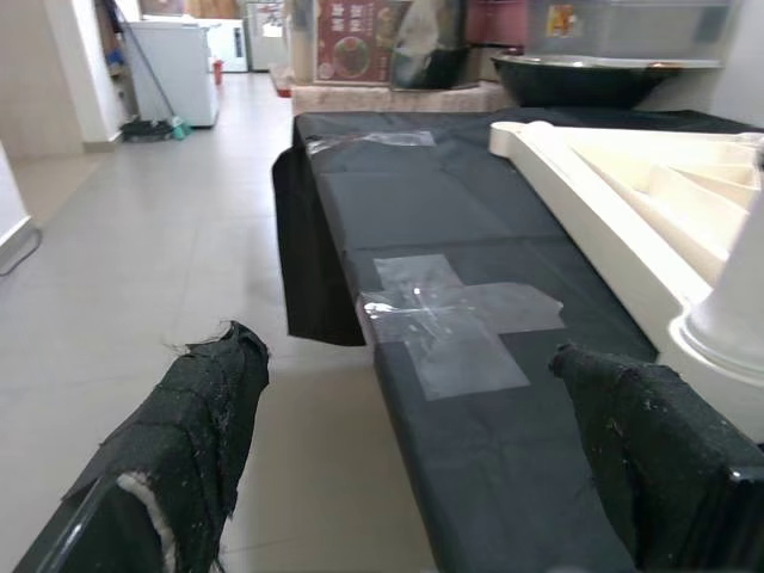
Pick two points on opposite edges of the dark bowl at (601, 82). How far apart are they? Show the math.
Actual size ≈ 29.4 cm
Endpoints: (501, 79), (657, 84)
Size in the image = sqrt((657 - 501)^2 + (84 - 79)^2) = 156 px
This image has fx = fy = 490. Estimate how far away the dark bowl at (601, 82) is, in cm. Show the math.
Distance = focal length * actual size / size in the image = 490 * 29.4 / 156 = 92.3 cm
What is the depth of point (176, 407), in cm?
7.2
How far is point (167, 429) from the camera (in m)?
0.068
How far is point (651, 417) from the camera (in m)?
0.072
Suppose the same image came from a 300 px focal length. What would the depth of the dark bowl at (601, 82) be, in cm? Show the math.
Distance = focal length * actual size / size in the image = 300 * 29.4 / 156 = 56.5 cm
